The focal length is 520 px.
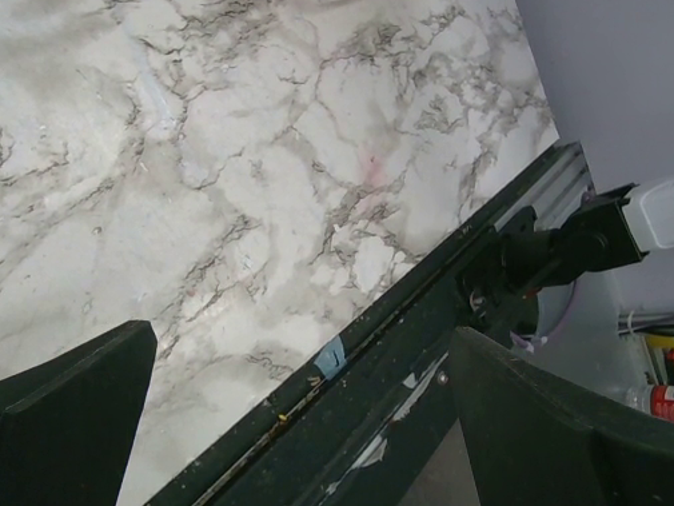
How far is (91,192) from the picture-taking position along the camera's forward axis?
0.969ft

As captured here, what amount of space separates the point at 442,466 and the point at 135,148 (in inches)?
14.95

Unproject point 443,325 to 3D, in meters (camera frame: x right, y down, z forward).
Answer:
(0.105, 0.071, 0.516)

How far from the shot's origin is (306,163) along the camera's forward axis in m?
0.417

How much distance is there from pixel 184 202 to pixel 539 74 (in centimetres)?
63.2

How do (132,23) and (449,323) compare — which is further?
(449,323)

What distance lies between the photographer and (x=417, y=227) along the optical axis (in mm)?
508

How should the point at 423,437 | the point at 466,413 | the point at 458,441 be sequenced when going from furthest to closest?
the point at 458,441 → the point at 423,437 → the point at 466,413

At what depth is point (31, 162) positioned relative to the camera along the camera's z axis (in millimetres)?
275

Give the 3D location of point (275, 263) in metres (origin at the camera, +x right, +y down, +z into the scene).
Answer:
(-0.045, 0.008, 0.381)

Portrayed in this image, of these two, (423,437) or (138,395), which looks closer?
(138,395)

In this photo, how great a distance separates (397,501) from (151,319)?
26.4 centimetres

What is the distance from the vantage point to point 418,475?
0.456m

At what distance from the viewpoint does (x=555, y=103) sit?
0.788m

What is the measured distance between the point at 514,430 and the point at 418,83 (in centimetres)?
49.1

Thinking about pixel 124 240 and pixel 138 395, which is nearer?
pixel 138 395

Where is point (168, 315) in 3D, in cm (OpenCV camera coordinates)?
(-10.4, 3.9, 31.7)

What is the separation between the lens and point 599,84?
0.744 meters

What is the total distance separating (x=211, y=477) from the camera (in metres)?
0.326

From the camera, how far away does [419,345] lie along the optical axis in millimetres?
487

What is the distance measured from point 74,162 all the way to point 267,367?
0.181 meters

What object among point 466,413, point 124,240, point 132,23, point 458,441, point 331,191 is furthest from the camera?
point 458,441

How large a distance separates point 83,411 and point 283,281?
0.282m
